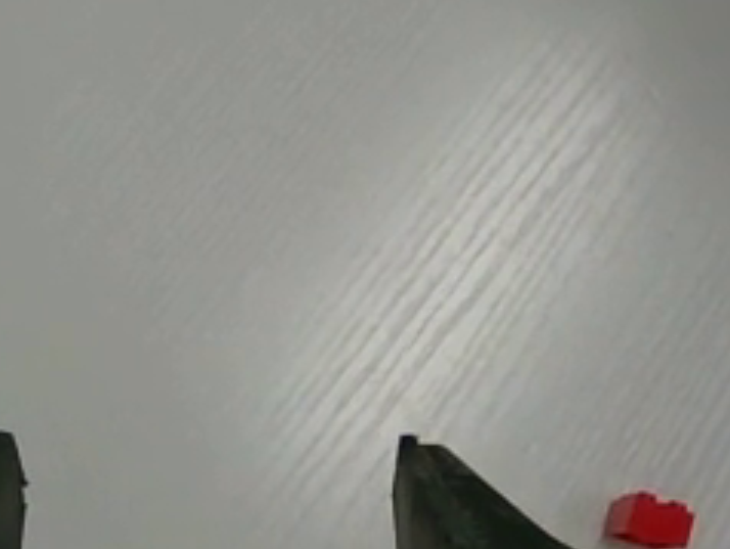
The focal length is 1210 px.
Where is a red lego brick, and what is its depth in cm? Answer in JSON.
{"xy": [651, 522], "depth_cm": 30.3}
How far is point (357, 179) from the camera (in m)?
0.34
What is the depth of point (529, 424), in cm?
32.9
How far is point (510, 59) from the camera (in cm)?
34.9
